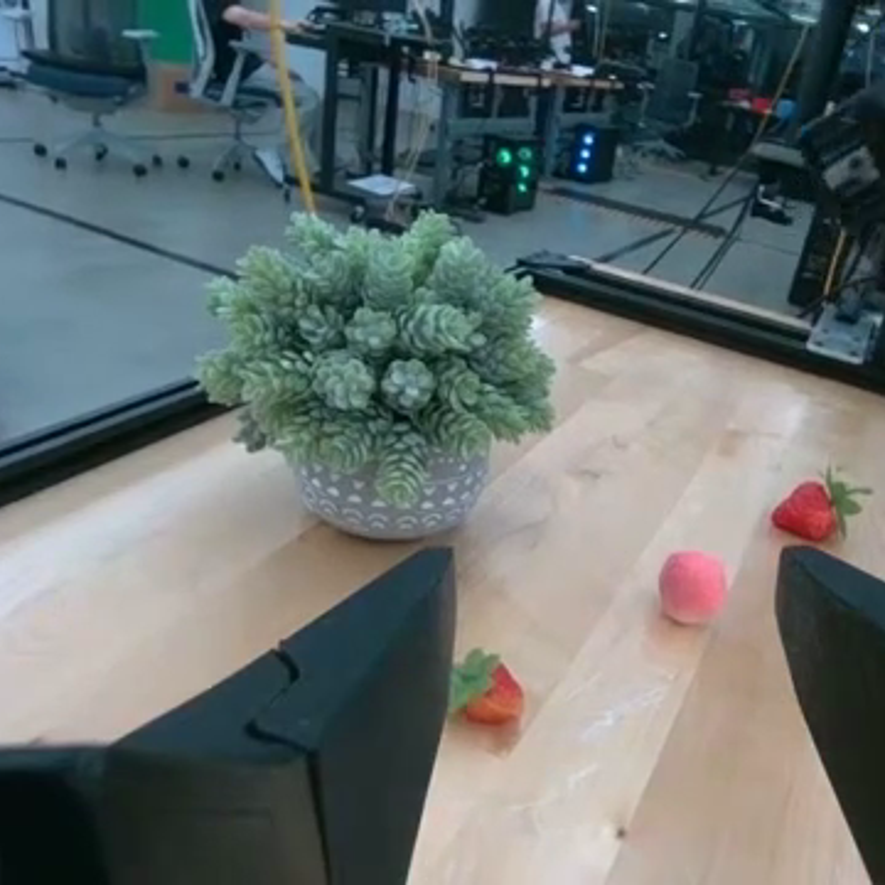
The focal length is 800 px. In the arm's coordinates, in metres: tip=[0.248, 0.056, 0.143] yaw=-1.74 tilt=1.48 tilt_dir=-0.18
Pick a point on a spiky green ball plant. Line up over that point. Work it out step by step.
Spiky green ball plant: at (379, 369)
Going straight down, the gripper lands: below the picture
Error right in the picture ≈ -0.071 m
Error up in the picture ≈ 0.206 m
Picture right, in the arm's axes = (cos(yaw), sin(yaw)) = (cos(-1.74), sin(-1.74)) = (-0.168, -0.986)
Picture up, in the arm's axes = (-sin(yaw), cos(yaw)) = (0.986, -0.168)
Move = error right * picture right + error up * picture up = -0.071 * (-0.168, -0.986) + 0.206 * (0.986, -0.168) = (0.215, 0.035) m
New position = tip + move = (0.248, 0.056) + (0.215, 0.035) = (0.463, 0.091) m
Length of the move = sqrt(0.215^2 + 0.035^2) = 0.218 m
Already lined up (within 0.02 m)? 0.218 >= 0.02, so no
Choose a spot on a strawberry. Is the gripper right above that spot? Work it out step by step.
Strawberry: at (483, 689)
Going straight down, the gripper lands: below the picture
Error right in the picture ≈ -0.013 m
Error up in the picture ≈ 0.127 m
Picture right, in the arm's axes = (cos(yaw), sin(yaw)) = (cos(-1.74), sin(-1.74)) = (-0.168, -0.986)
Picture up, in the arm's axes = (-sin(yaw), cos(yaw)) = (0.986, -0.168)
Move = error right * picture right + error up * picture up = -0.013 * (-0.168, -0.986) + 0.127 * (0.986, -0.168) = (0.127, -0.009) m
New position = tip + move = (0.248, 0.056) + (0.127, -0.009) = (0.375, 0.047) m
Length of the move = sqrt(0.127^2 + (-0.009)^2) = 0.127 m
Lined up (within 0.02 m)? 0.127 >= 0.02, so no
